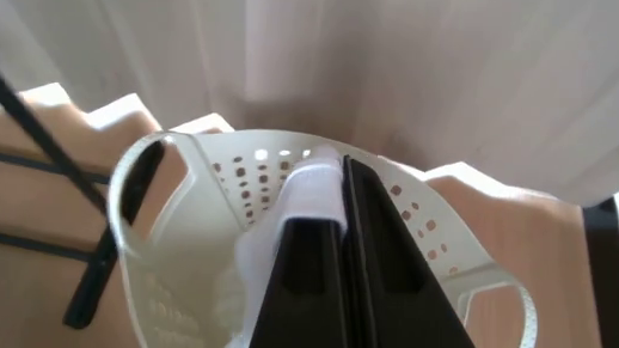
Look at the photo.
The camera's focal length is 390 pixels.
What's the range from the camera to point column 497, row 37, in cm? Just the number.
53.7
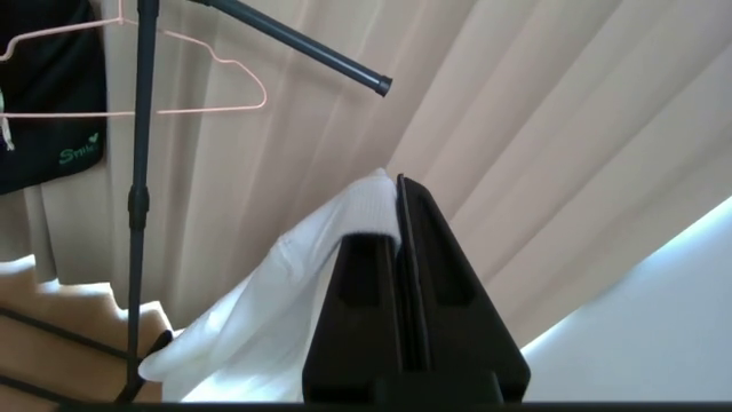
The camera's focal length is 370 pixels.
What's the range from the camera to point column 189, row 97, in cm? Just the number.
79.4
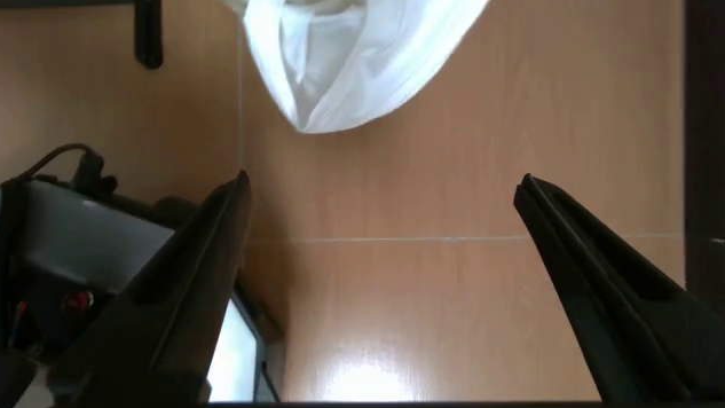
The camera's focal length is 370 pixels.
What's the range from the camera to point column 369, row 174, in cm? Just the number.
68.3
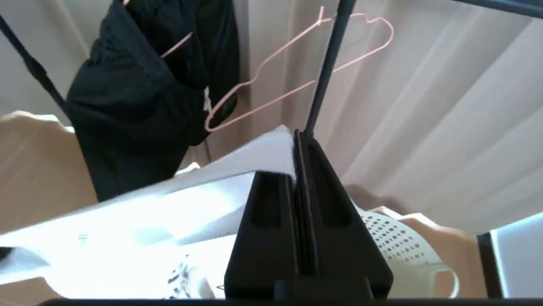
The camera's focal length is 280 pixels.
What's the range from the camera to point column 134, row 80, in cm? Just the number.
50.4
